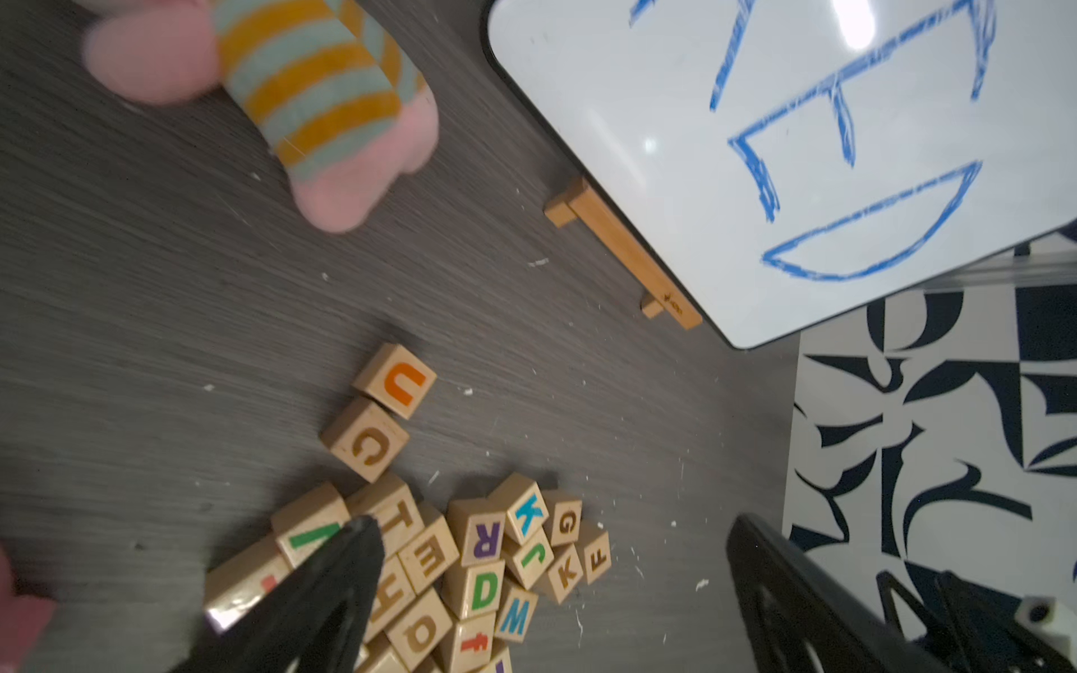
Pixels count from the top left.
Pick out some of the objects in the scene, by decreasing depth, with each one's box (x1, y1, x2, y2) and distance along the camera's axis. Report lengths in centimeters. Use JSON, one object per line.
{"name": "wooden letter block", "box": [576, 520, 611, 585], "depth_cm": 31.3}
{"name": "wooden letter block", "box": [536, 545, 583, 605], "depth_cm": 29.1}
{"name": "wooden stand", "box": [544, 177, 702, 329], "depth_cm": 29.0}
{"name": "wooden letter block", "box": [541, 490, 583, 547], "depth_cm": 29.0}
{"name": "whiteboard", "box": [486, 0, 1077, 348], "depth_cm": 28.1}
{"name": "wooden letter block", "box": [487, 473, 547, 543], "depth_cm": 26.9}
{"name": "wooden letter block", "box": [502, 528, 554, 589], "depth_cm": 26.8}
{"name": "wooden letter block", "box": [495, 579, 538, 643], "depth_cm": 26.0}
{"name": "wooden letter block", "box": [447, 498, 505, 567], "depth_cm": 24.4}
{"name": "wooden letter block", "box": [442, 560, 505, 620], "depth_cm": 23.7}
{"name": "wooden letter block", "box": [399, 503, 459, 593], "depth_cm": 22.0}
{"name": "wooden letter block", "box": [386, 589, 453, 671], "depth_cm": 21.4}
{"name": "wooden letter block", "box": [353, 343, 437, 418], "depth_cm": 21.4}
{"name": "wooden letter block", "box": [346, 472, 424, 557], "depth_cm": 20.8}
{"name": "wooden letter block", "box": [363, 556, 416, 642], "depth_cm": 20.8}
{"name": "wooden letter block", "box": [321, 398, 409, 483], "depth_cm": 20.1}
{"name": "wooden letter block", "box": [270, 482, 351, 568], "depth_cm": 18.1}
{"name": "wooden letter block", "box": [204, 536, 291, 633], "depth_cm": 16.6}
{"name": "pink plush toy", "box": [84, 0, 438, 232], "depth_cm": 16.2}

